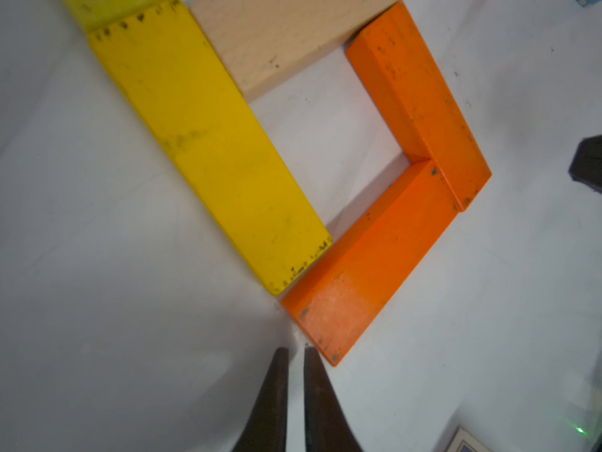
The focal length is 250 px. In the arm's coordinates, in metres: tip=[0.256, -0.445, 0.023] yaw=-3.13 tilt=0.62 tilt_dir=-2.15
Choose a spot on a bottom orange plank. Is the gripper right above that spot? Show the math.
Bottom orange plank: pixel (369, 266)
Spot straight below the gripper: (289, 354)
Offset right in the picture ~ 0.027 m
Offset up in the picture ~ 0.034 m
Picture right, in the arm's axes = (cos(yaw), sin(yaw)) = (cos(-3.13), sin(-3.13)) = (-1.000, -0.012)
Picture up, in the arm's axes = (-sin(yaw), cos(yaw)) = (0.012, -1.000)
Move = offset right * picture right + offset up * picture up = 0.027 * (-1.000, -0.012) + 0.034 * (0.012, -1.000) = (-0.027, -0.034) m
Target = tip + move = (0.256, -0.445) + (-0.027, -0.034) = (0.229, -0.479) m
Distance to move = sqrt((-0.027)**2 + (-0.034)**2) = 0.043 m
Lined up (within 0.02 m)? 0.043 >= 0.02, so no
